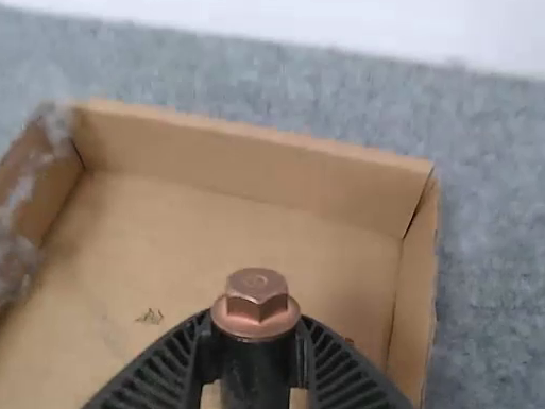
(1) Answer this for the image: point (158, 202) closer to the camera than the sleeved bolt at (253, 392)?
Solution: No.
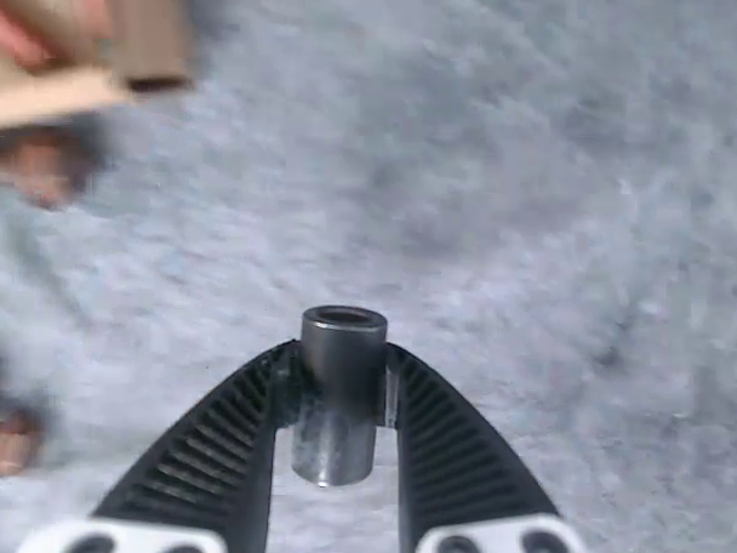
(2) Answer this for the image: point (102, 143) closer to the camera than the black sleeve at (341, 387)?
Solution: No.
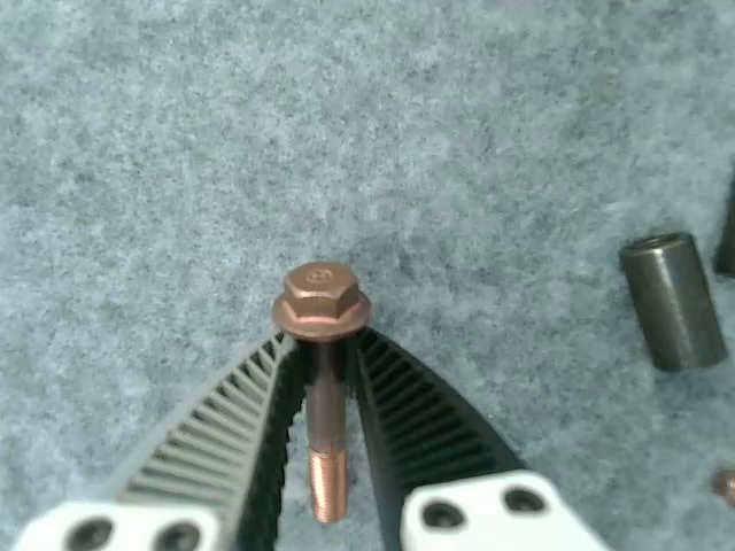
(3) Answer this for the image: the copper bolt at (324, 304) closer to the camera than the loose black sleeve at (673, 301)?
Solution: Yes.
